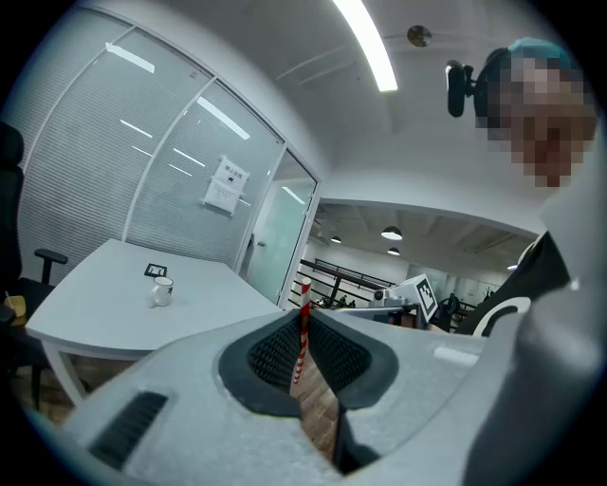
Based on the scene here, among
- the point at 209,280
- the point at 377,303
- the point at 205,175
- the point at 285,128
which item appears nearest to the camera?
the point at 377,303

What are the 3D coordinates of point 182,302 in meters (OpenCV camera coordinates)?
(-0.513, 0.257, 0.471)

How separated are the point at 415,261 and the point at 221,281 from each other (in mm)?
7138

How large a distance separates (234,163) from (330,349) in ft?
5.24

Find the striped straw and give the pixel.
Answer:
(303, 337)

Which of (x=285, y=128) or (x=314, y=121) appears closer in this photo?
(x=285, y=128)

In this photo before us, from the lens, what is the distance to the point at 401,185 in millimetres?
1799

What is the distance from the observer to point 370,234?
6101mm

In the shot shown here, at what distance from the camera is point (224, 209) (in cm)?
126.5

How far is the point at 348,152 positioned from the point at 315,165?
0.89 m

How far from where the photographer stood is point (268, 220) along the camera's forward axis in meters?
1.86

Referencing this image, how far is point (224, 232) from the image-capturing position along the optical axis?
52.45 inches

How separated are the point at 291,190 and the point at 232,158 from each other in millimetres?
988

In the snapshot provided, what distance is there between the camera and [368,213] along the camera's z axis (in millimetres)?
5147

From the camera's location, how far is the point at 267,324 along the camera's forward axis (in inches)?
3.17

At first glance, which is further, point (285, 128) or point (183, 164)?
point (285, 128)

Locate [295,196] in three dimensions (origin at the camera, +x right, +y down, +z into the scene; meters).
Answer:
(-0.133, -0.691, 2.149)

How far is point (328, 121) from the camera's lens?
7.037 ft
